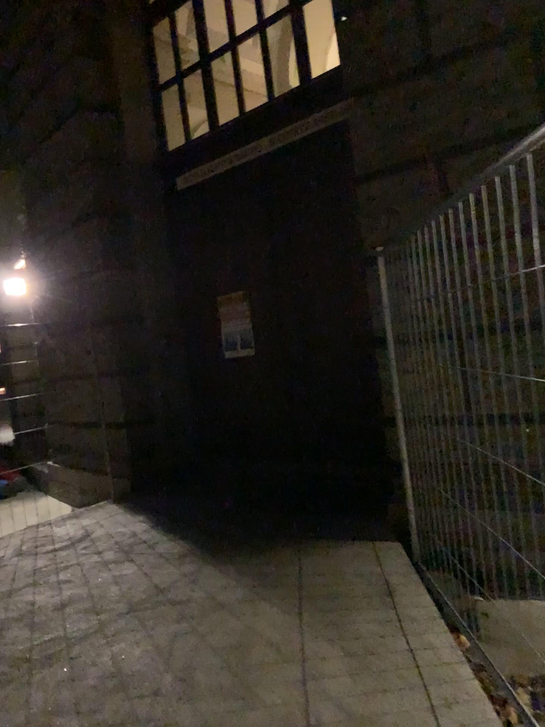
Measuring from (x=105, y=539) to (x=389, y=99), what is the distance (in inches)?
135

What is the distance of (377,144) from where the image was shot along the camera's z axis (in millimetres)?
3691

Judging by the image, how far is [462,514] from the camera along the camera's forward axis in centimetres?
250

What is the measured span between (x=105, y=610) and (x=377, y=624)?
1421 mm

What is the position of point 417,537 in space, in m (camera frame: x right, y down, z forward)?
(0.79, 0.98, 3.26)

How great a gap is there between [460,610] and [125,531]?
2.57 m

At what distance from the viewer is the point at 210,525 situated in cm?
427

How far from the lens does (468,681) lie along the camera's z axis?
7.20 ft

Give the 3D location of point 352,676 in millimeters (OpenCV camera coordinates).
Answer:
(309, 1226, 2318)

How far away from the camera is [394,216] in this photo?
3.64 metres

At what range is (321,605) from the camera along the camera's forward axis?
2.88 meters

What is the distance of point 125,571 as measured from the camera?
363 cm

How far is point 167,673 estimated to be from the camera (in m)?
2.50

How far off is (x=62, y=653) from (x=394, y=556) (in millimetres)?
1735

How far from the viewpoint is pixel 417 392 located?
303cm

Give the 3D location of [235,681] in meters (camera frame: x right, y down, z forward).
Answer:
(-0.14, 1.28, 2.38)
